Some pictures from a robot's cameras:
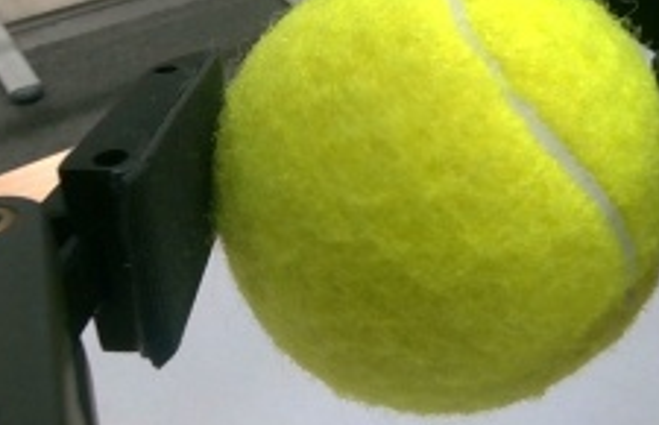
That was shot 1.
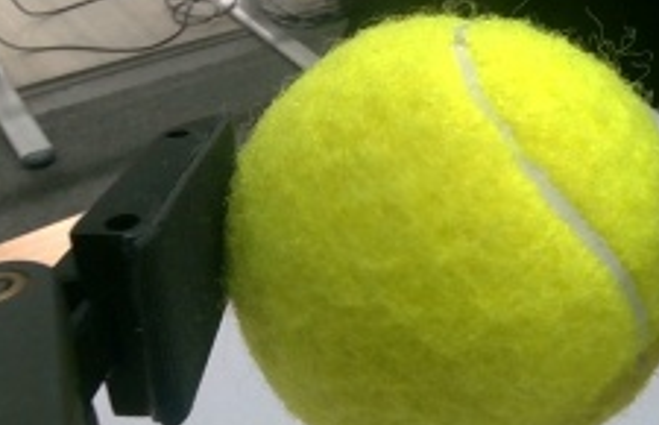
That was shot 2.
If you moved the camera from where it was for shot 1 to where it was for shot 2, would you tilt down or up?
Up
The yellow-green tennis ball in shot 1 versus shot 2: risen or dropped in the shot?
Risen
